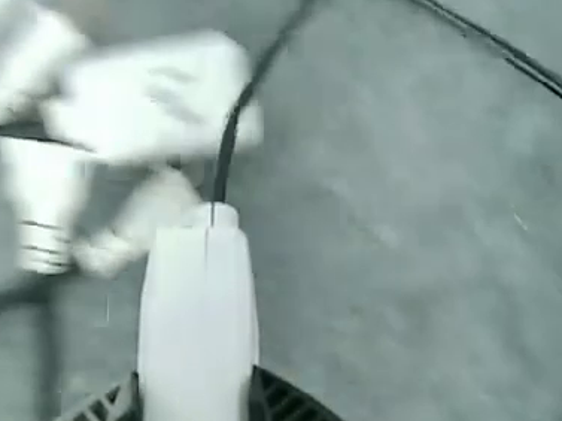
### will need to grip the plug at pixel x=46, y=175, how wide is it
Report lengths in cm.
2.3 cm.

### What's the physical length of the plug at pixel x=46, y=175? Report lengths in cm.
3.8 cm.

### What's the range from the camera to the plug at pixel x=46, y=175? Report lengths in cm.
20.2 cm.

